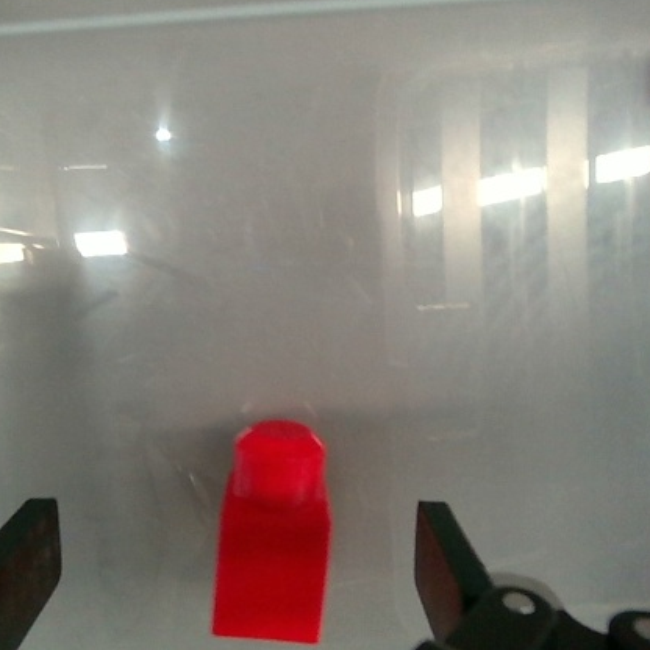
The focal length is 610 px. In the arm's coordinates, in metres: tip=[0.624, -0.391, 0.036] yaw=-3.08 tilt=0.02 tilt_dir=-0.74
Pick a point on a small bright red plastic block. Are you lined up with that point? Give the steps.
Small bright red plastic block: pixel (275, 508)
Spot straight below the gripper: (237, 535)
Gap right in the picture ≈ 0.011 m
Gap up in the picture ≈ 0.006 m
Picture right, in the arm's axes = (cos(yaw), sin(yaw)) = (cos(-3.08), sin(-3.08)) = (-0.998, -0.062)
Picture up, in the arm's axes = (-sin(yaw), cos(yaw)) = (0.062, -0.998)
Move = gap right × picture right + gap up × picture up = 0.011 × (-0.998, -0.062) + 0.006 × (0.062, -0.998) = (-0.011, -0.007) m
Target = tip + move = (0.624, -0.391) + (-0.011, -0.007) = (0.613, -0.398) m
Length of the move = √((-0.011)² + (-0.007)²) = 0.013 m
Lined up (within 0.02 m)? 0.013 < 0.02, so yes
